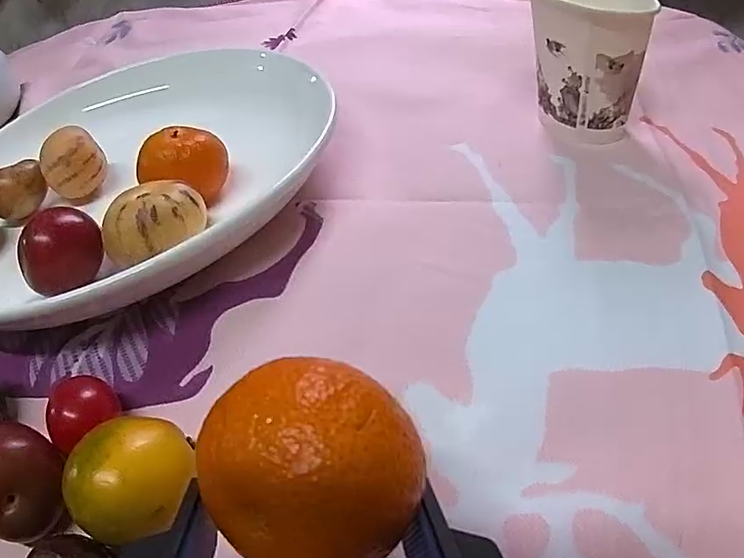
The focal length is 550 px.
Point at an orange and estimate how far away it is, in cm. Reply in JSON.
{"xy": [312, 469], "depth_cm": 9.2}
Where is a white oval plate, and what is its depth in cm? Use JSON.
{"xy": [267, 105], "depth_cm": 29.6}
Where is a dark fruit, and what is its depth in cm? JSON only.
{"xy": [7, 477], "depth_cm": 14.5}
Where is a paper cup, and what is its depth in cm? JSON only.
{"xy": [592, 26], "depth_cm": 19.6}
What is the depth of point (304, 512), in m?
0.092
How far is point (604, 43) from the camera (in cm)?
20.1
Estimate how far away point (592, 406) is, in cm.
16.2
